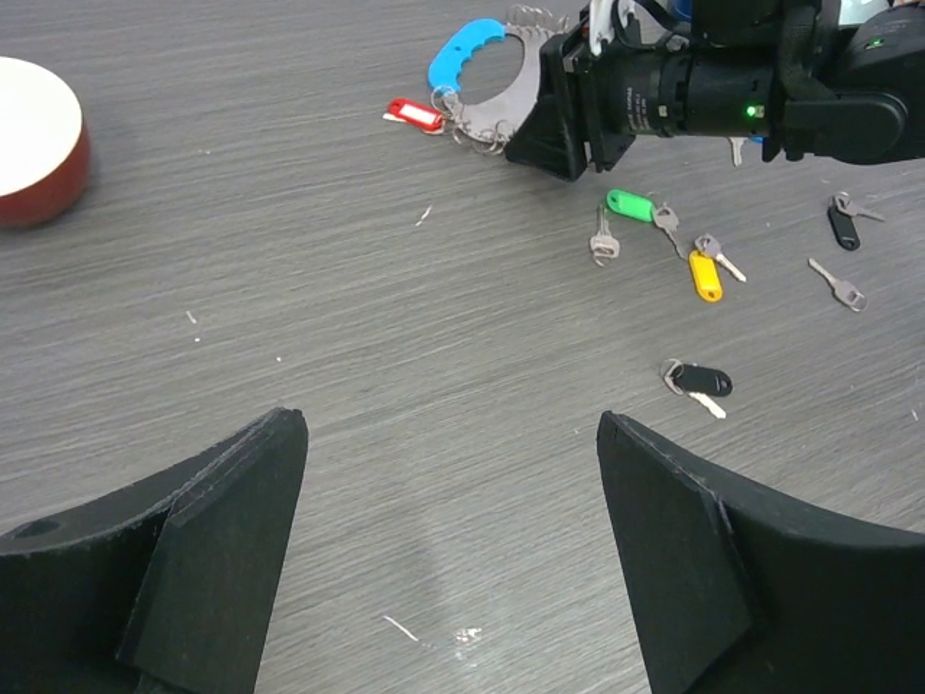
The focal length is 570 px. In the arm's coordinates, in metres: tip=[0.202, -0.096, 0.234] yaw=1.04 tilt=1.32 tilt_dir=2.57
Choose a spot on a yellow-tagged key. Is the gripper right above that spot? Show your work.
Yellow-tagged key: pixel (704, 273)
Where the gripper would land: (402, 530)
Offset right in the image: about 0.237 m
Offset up in the image: about 0.204 m
Image right, in the arm's axes = (cos(yaw), sin(yaw)) = (cos(1.04), sin(1.04)) = (0.506, 0.862)
Image up, in the arm's axes = (-sin(yaw), cos(yaw)) = (-0.862, 0.506)
Move = offset right * image right + offset up * image up = 0.237 * (0.506, 0.862) + 0.204 * (-0.862, 0.506) = (-0.056, 0.308) m
Target = tip + move = (0.202, -0.096) + (-0.056, 0.308) = (0.146, 0.212) m
Length of the move = sqrt((-0.056)^2 + 0.308^2) = 0.313 m
Lined up (within 0.02 m)? 0.313 >= 0.02, so no
